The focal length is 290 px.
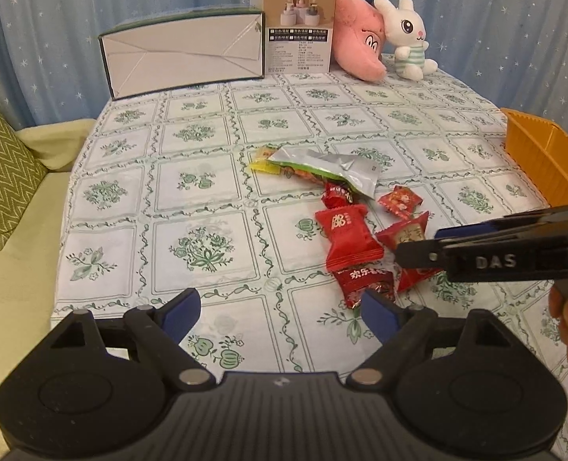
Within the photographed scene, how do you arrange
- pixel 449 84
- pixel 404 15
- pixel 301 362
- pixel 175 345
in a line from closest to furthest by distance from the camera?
pixel 175 345, pixel 301 362, pixel 404 15, pixel 449 84

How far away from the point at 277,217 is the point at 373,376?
21.4cm

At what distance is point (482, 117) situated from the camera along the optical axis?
0.459 meters

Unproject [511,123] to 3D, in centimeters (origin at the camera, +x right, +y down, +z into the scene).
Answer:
(37.2, -17.0, 35.1)

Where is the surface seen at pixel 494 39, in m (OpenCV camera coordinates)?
(0.714, -0.632, 0.638)

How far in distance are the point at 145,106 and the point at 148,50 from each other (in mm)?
101

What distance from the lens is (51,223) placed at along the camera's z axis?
2.217 ft

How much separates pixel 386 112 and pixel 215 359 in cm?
41.2

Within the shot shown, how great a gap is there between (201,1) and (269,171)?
2.319 feet

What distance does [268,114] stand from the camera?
388 mm

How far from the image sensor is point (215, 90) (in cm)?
44.1

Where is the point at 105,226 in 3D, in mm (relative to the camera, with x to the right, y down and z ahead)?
(-172, -3, 249)

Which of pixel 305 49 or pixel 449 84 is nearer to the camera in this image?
pixel 305 49

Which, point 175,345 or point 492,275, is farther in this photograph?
point 492,275

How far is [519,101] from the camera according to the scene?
0.828 meters

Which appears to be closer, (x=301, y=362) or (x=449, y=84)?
(x=301, y=362)

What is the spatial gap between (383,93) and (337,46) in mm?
142

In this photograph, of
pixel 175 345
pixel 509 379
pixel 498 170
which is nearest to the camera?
pixel 509 379

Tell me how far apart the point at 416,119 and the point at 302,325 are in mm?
375

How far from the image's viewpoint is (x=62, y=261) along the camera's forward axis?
21.6 centimetres

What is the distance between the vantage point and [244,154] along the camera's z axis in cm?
32.7

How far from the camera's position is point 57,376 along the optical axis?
49 mm

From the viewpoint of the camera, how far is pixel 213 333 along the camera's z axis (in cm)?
19.6
